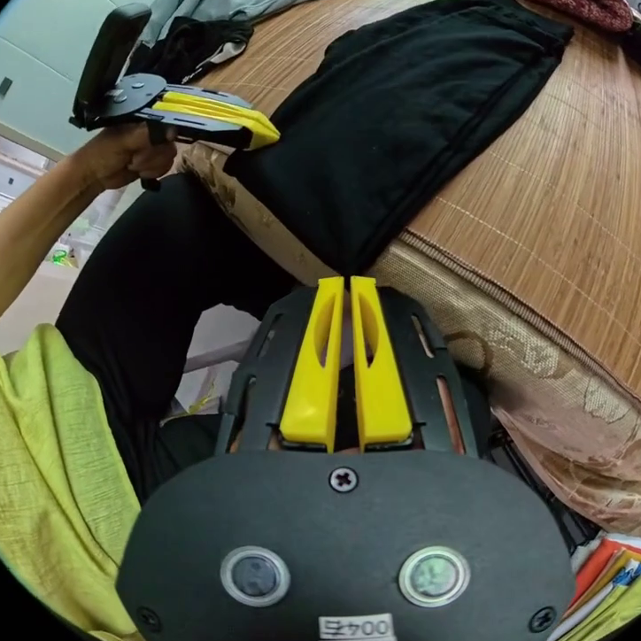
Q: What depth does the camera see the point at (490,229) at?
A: 14.4 cm
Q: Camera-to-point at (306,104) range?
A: 18.8 cm
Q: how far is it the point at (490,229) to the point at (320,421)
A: 17.3 cm
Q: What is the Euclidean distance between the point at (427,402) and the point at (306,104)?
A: 27.3 cm
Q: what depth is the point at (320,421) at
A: 6.6 cm
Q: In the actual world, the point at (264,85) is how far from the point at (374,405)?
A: 39.1 cm
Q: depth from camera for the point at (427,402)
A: 6.6 cm
